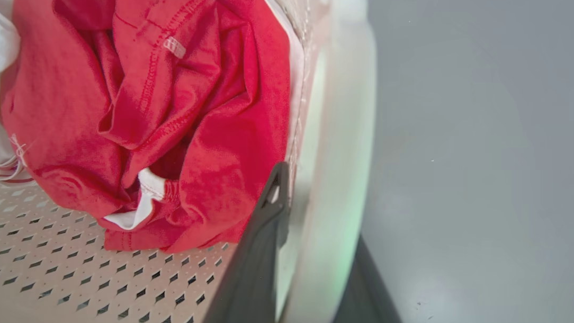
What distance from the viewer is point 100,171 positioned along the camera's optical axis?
0.176 m

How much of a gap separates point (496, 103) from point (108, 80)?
10.55 inches

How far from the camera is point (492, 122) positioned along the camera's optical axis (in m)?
0.189

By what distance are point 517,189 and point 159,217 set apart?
275mm

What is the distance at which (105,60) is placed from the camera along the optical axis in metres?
0.161

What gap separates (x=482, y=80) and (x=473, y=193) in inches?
3.50

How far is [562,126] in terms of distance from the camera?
18.4cm

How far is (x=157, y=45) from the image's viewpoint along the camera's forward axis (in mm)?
146

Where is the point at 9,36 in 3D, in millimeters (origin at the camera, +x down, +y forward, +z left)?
(-75, 151, 167)

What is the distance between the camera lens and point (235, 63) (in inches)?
6.48

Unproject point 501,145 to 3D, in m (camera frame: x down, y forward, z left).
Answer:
(-0.012, 0.193, -0.167)

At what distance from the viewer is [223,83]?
16.6cm

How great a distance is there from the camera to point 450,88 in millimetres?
185

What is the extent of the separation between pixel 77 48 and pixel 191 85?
0.073 metres

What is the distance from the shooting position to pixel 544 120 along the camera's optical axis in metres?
0.184

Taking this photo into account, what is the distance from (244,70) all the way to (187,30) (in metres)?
0.039

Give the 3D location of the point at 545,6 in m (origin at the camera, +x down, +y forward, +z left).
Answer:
(-0.106, 0.161, -0.178)

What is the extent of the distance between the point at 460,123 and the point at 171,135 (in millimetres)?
206
